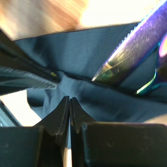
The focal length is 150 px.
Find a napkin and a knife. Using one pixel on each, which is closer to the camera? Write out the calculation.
Napkin: pixel (82, 52), depth ≈ 13.4 cm
Knife: pixel (128, 52), depth ≈ 10.6 cm
Depths: 10.6 < 13.4
Closer: knife
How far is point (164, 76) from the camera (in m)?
0.10
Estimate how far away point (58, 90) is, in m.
0.18
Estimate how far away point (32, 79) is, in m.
0.15
